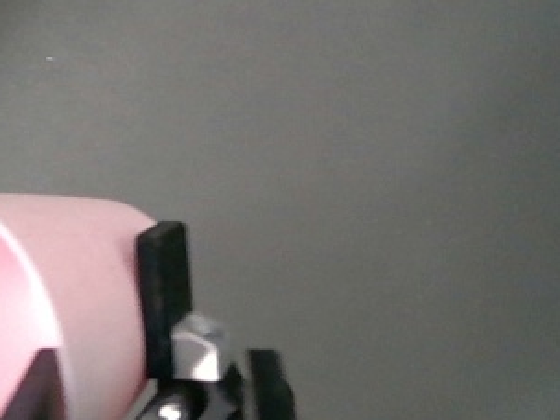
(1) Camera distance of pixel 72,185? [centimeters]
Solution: 64 centimeters
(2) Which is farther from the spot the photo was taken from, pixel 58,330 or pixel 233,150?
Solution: Pixel 233,150
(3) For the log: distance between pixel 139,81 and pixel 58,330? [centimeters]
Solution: 48 centimeters
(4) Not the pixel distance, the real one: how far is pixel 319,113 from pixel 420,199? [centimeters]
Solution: 11 centimeters
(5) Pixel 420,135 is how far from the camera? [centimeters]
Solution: 59 centimeters
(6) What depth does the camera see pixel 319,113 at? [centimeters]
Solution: 59 centimeters
